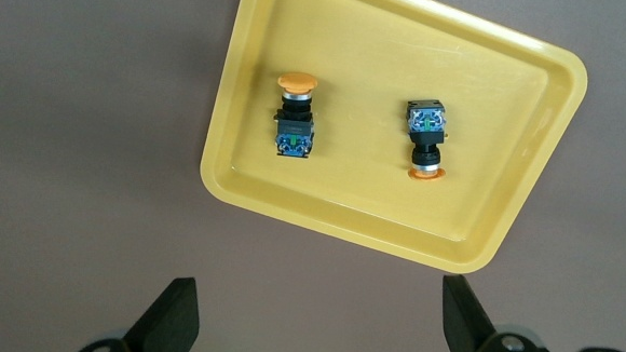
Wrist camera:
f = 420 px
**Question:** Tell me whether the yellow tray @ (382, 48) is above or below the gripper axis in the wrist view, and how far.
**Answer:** Moving 11.2 centimeters up aligns it.

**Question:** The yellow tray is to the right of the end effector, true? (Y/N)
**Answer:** Y

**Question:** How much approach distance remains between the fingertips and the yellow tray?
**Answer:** Roughly 26.1 centimeters ahead of the tips.

